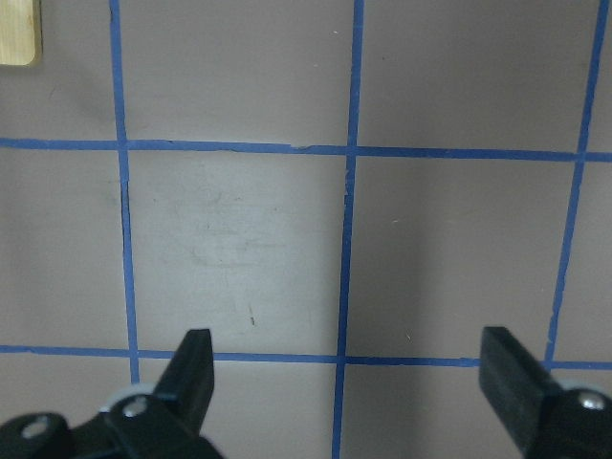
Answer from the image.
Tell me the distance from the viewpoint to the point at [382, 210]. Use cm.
about 47.9 cm
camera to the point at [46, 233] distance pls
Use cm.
about 48.5 cm
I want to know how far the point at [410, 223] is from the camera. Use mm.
about 482 mm
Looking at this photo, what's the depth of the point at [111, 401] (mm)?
about 528 mm
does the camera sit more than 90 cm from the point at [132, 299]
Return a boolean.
false
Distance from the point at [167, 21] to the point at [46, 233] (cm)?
about 26.0 cm
